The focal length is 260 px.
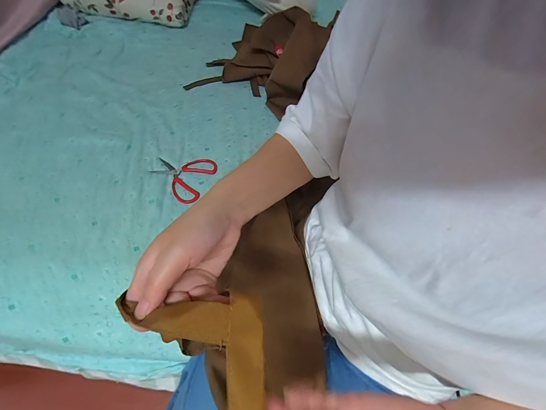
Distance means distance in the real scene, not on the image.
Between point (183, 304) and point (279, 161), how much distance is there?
0.189 m

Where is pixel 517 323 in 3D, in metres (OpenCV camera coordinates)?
(0.176, 0.085, 0.189)

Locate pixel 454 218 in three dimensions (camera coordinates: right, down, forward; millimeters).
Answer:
(138, 10, 200)

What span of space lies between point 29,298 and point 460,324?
0.688m

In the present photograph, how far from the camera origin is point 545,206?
15.7 cm

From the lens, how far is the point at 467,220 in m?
0.194

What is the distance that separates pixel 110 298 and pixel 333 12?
4.903 feet

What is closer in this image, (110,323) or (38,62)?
(110,323)

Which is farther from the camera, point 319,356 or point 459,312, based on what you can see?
point 319,356

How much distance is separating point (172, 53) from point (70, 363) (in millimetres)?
993

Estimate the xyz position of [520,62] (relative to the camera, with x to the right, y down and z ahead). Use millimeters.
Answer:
(139, -80, 148)

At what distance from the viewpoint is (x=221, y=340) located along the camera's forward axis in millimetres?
193

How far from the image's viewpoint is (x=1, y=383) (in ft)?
2.979

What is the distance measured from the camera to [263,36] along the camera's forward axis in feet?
2.953

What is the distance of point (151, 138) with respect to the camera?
0.732 meters

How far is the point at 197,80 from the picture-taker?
891 millimetres

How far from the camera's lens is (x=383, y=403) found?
0.755 feet

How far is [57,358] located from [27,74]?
2.888 feet

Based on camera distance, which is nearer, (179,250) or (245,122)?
(179,250)

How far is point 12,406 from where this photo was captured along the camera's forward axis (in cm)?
88.4

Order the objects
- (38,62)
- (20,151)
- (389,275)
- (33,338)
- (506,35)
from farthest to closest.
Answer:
(38,62)
(20,151)
(33,338)
(389,275)
(506,35)

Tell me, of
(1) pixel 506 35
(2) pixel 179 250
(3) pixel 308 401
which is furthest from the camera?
(3) pixel 308 401

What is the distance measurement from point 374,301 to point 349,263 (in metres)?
0.065
